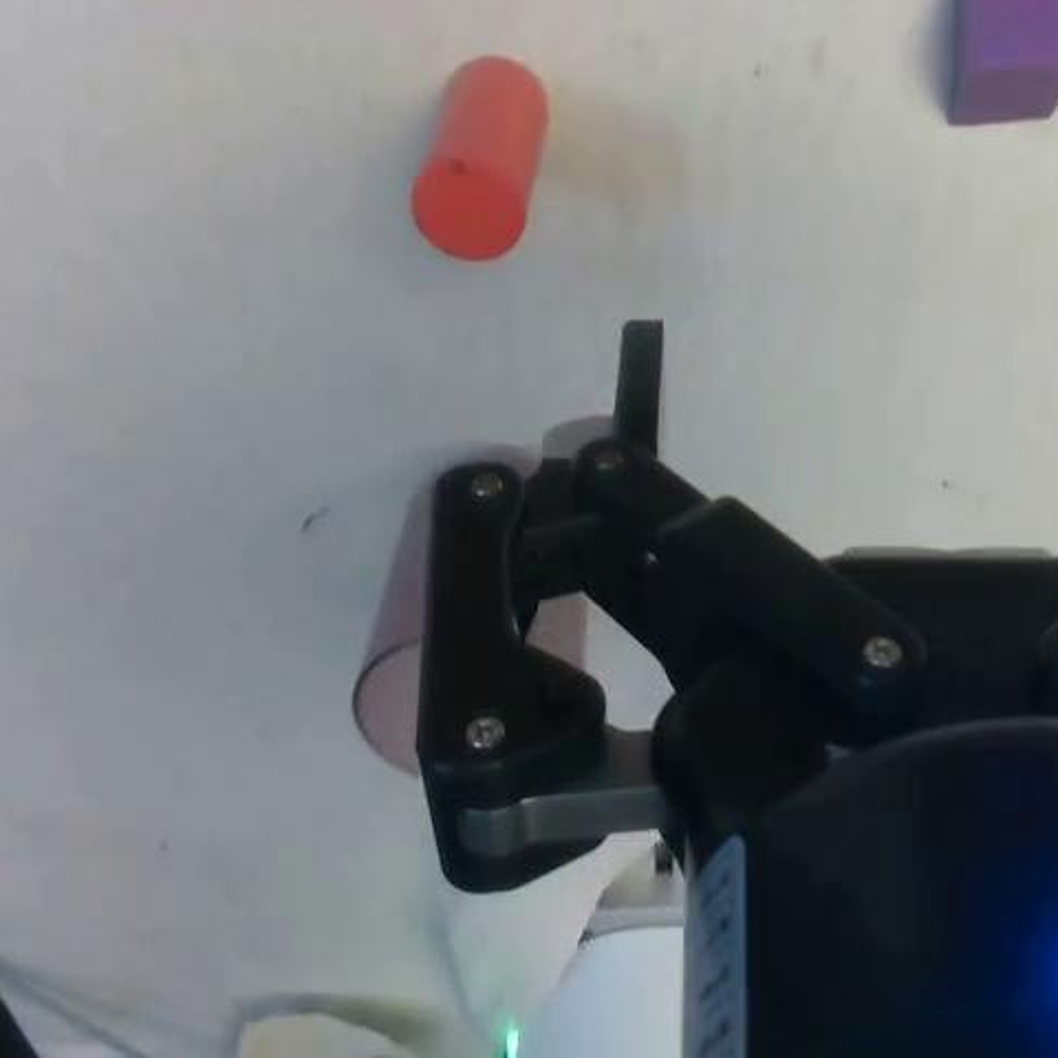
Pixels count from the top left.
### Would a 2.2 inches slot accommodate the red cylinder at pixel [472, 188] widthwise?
Yes

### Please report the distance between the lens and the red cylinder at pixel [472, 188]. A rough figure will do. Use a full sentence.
The estimated depth of the red cylinder at pixel [472, 188] from the camera is 13 inches.

